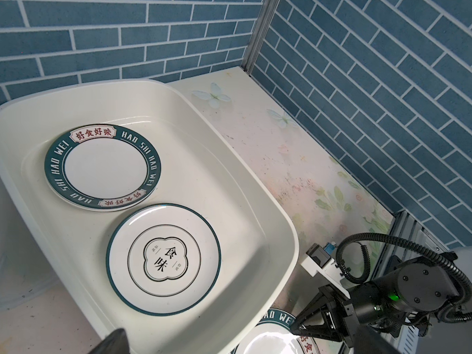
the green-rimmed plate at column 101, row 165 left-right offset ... left: 24.7 cm
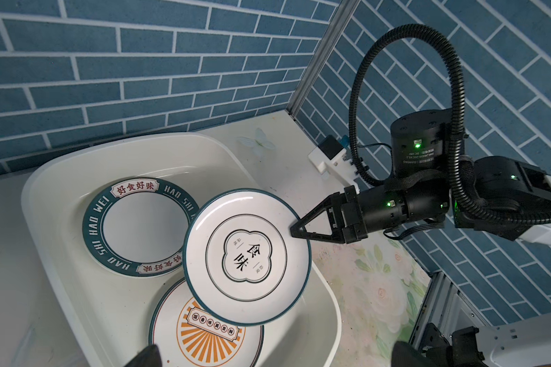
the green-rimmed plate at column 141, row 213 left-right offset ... left: 23.3 cm
